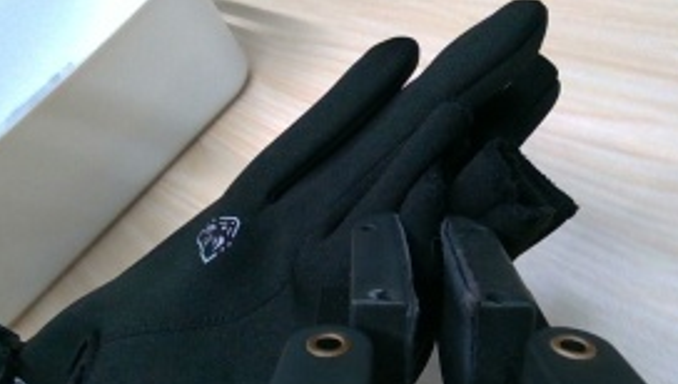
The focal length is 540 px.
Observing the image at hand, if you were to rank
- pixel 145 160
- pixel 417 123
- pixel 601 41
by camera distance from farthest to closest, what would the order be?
pixel 145 160 → pixel 601 41 → pixel 417 123

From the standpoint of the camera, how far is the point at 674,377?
0.593 feet

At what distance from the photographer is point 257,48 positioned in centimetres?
42.4

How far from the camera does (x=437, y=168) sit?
11.4cm

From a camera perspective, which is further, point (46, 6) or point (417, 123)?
point (46, 6)

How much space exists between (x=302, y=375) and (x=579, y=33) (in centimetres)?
29.3

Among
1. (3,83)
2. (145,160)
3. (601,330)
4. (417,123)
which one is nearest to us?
(417,123)

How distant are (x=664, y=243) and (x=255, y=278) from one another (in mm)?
172

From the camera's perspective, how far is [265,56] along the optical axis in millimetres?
413

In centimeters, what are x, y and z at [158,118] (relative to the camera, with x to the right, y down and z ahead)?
(-11.3, -4.6, 34.9)

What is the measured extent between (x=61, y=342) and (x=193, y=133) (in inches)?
9.14

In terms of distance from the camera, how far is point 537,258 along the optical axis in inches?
9.01

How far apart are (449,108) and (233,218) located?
0.061 m

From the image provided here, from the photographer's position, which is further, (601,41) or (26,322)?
(26,322)

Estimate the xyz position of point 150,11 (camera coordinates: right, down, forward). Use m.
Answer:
(-0.107, -0.103, 0.318)

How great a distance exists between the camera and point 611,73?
271 millimetres

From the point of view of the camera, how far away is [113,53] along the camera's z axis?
1.018 feet

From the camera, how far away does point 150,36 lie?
32.3 centimetres

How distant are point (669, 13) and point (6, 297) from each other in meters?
0.405

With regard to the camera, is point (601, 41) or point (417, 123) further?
point (601, 41)

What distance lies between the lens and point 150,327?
12.9 cm

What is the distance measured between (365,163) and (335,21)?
0.299m

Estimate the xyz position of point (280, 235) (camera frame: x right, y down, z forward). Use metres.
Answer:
(-0.014, 0.011, 0.132)
